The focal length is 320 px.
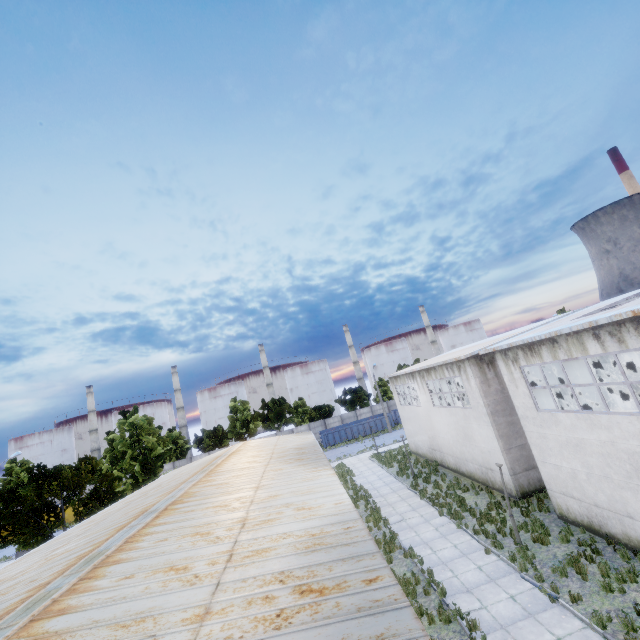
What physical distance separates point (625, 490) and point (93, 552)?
16.7 metres

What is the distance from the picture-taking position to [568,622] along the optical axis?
935 cm

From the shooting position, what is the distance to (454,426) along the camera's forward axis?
22.3m

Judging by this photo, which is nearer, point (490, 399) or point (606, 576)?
point (606, 576)

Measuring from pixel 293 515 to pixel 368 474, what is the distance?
23.3 metres

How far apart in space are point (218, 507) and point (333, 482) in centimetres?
393

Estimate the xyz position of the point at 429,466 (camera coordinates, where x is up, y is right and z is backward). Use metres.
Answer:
(-11.95, 8.93, -26.09)

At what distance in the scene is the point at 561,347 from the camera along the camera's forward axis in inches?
484

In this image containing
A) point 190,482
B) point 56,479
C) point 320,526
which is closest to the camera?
point 320,526

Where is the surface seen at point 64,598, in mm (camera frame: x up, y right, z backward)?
(-5276, -4841, -6062)

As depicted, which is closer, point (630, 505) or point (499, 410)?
point (630, 505)

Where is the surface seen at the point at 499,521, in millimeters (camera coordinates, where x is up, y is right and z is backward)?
(-9647, 8594, -15320)

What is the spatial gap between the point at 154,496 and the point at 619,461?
18875mm

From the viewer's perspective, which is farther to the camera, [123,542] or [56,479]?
[56,479]

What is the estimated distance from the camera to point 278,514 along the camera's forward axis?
8.95 metres

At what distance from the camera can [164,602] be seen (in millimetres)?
5445

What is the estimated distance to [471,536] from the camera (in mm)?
15039

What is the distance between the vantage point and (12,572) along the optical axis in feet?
33.4

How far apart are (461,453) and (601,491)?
10623 mm

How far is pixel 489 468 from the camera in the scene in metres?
19.2

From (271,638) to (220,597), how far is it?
1.57 metres

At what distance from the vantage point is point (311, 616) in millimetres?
4562

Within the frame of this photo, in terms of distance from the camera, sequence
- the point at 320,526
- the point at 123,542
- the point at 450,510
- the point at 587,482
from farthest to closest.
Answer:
the point at 450,510
the point at 587,482
the point at 123,542
the point at 320,526
